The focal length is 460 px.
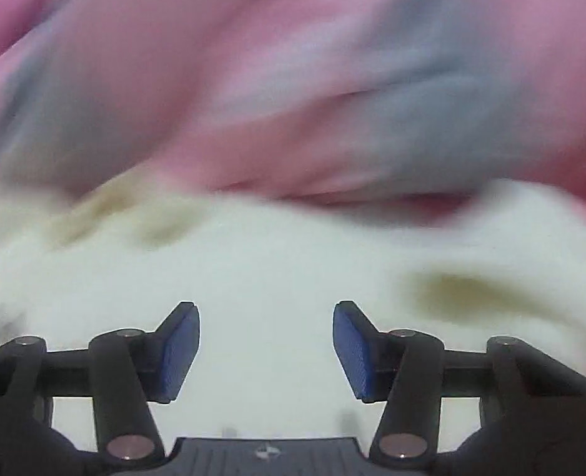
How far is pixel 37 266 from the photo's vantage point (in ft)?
1.02

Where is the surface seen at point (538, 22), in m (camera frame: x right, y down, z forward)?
(0.166, -0.138, 0.257)

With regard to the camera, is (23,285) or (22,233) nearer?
(23,285)

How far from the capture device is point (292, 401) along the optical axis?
8.12 inches

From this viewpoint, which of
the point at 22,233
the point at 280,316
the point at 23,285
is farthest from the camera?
the point at 22,233

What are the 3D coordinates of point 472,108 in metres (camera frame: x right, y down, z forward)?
(0.116, -0.081, 0.277)

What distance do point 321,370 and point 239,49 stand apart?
0.26 meters

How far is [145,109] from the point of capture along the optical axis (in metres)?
0.37

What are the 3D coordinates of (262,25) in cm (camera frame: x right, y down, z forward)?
(-2.3, -17.1, 35.2)

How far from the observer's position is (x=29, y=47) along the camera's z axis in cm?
33.6

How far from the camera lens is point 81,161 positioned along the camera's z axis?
1.242 feet

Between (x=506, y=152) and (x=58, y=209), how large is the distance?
1.121ft

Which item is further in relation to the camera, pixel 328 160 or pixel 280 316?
pixel 328 160

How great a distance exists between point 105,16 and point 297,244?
238 mm

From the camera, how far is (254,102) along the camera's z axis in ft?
1.05

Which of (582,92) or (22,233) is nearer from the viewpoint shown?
(582,92)

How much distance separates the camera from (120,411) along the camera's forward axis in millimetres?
66

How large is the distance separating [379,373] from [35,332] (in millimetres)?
248

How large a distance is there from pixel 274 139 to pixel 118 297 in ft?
0.50

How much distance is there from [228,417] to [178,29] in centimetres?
29.5

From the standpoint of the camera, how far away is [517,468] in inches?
2.06

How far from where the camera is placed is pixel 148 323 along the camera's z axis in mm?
260

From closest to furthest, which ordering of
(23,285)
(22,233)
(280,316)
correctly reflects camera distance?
(280,316), (23,285), (22,233)
